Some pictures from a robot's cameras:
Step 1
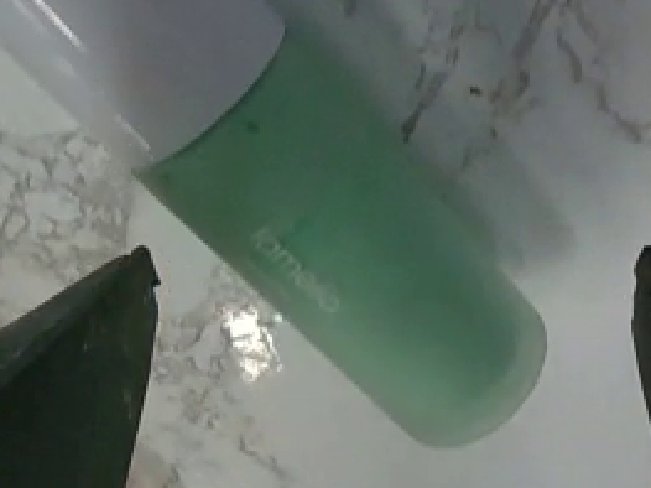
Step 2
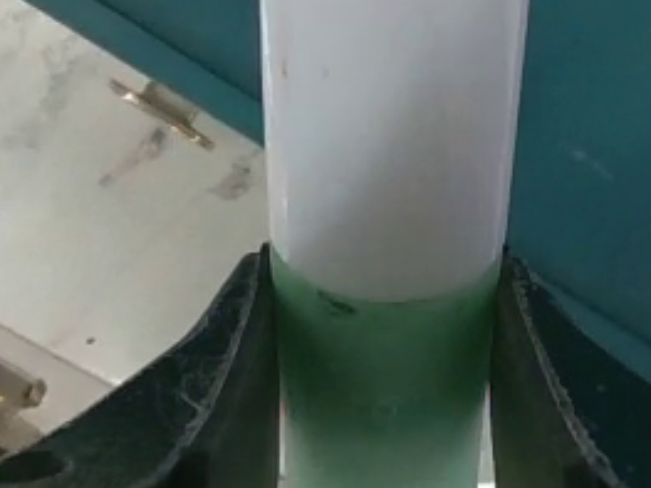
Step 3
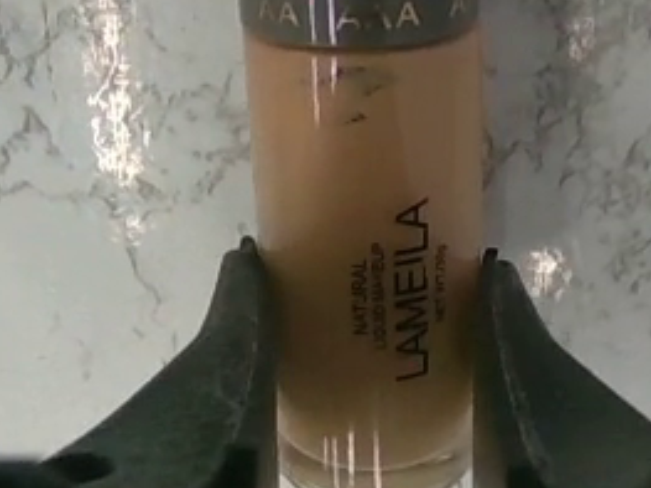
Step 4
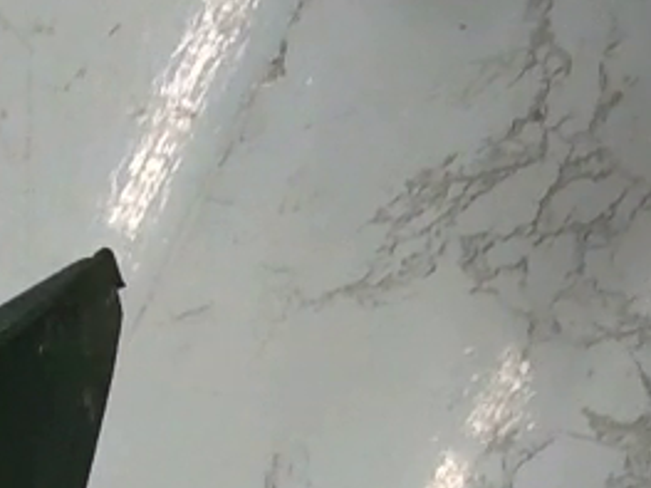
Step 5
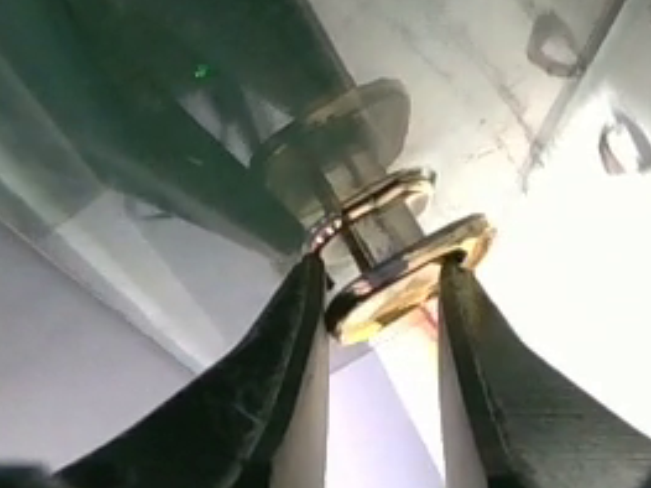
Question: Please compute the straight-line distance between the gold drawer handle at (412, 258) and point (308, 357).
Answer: 41mm

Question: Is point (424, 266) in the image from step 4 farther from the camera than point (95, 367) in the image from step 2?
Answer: no

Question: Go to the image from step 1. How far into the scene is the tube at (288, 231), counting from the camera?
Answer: 140mm

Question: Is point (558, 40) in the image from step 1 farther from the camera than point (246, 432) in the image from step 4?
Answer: no

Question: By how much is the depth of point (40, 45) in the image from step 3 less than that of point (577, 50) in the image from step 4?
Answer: 106mm

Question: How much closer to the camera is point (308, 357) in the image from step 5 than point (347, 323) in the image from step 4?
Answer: 183mm

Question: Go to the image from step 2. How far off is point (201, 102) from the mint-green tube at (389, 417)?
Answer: 94mm

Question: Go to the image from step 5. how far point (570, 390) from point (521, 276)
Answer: 164mm

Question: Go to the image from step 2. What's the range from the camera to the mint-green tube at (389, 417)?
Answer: 132mm

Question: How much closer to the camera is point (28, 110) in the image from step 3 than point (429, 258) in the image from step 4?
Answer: 124mm

